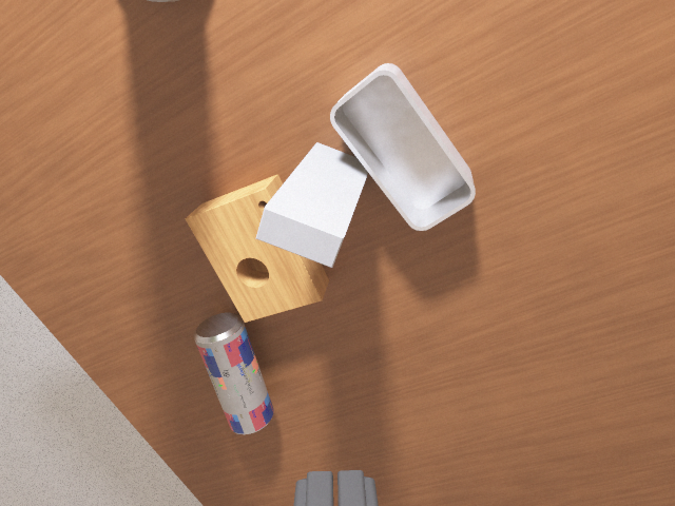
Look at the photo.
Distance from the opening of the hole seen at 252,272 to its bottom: 3.1 centimeters
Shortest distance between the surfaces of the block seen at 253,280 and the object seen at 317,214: 3.2 centimeters
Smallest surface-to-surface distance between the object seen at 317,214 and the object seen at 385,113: 0.5 centimeters
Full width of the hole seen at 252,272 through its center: 3.2 centimeters
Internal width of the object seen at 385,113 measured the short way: 5.5 centimeters
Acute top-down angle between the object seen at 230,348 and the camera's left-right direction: 78°
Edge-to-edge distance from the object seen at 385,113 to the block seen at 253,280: 8.2 centimeters
